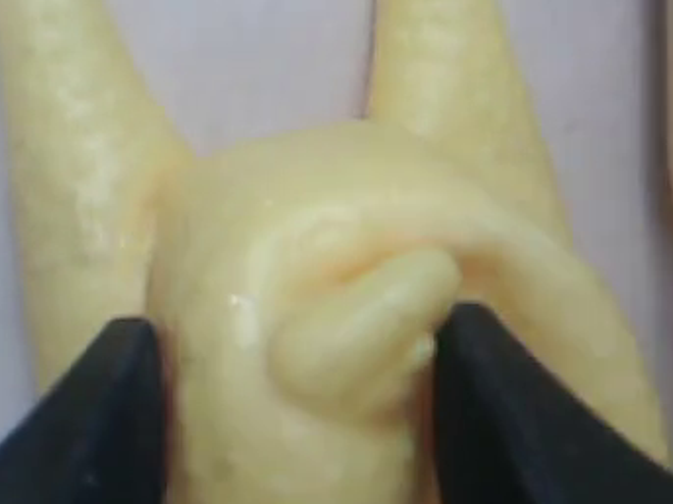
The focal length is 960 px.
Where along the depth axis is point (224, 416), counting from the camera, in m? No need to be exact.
0.10 m

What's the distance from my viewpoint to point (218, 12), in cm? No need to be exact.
15 cm

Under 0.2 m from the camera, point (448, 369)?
yes

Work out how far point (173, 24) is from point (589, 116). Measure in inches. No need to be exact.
3 in

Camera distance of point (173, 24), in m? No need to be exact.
0.15 m

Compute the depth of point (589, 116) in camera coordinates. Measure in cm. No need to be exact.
17 cm

